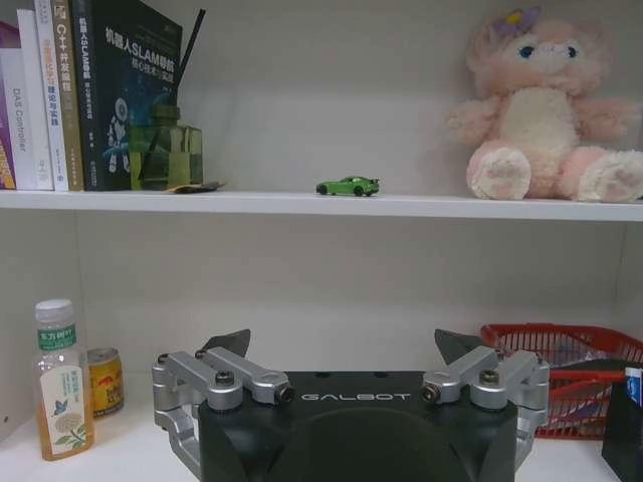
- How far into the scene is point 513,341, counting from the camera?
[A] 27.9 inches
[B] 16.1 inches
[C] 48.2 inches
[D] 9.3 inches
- A
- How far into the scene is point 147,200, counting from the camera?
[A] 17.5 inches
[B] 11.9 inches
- A
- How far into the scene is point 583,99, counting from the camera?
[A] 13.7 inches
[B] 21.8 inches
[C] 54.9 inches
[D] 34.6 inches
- B
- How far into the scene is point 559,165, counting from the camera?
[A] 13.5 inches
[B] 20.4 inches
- B
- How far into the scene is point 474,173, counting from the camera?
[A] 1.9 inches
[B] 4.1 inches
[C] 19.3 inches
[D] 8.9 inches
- C
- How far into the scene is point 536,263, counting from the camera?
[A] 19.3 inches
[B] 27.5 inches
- B
